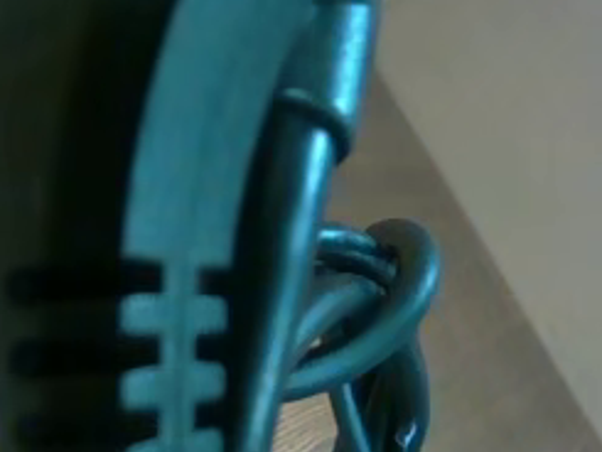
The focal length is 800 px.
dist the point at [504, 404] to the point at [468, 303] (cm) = 10
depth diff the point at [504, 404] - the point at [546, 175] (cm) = -11
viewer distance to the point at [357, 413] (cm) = 14
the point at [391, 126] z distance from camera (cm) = 85
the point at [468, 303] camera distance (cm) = 77
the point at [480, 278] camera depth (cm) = 82
